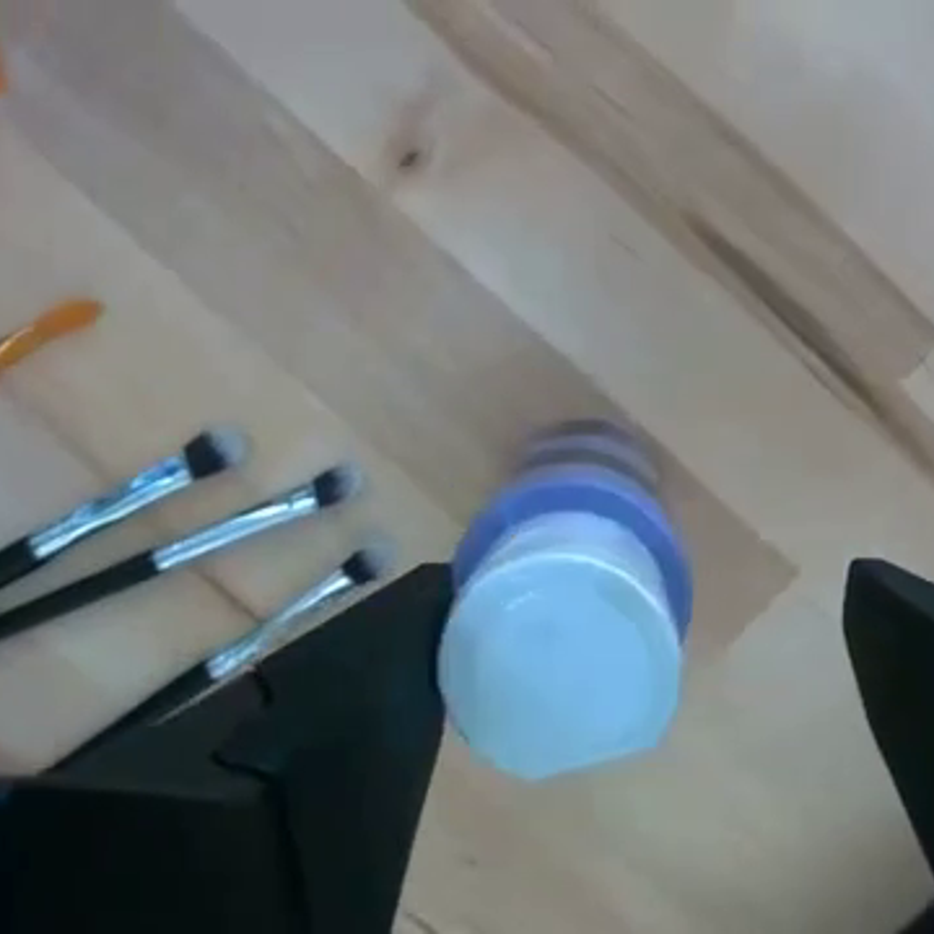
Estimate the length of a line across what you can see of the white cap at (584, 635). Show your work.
Real size ≈ 2.6 cm
Endpoints: (438, 680), (667, 611)
Size in the image = √((667 − 438)² + (680 − 611)²) = 239 px
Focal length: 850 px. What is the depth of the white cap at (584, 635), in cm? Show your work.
Distance = focal length × real size / size in the image = 850 × 2.6 / 239 = 9.2 cm
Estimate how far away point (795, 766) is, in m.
0.200
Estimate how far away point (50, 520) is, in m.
0.196
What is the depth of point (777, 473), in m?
0.187
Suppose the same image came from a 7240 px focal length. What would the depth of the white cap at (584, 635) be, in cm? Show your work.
Distance = focal length × real size / size in the image = 7240 × 2.6 / 239 = 78.8 cm
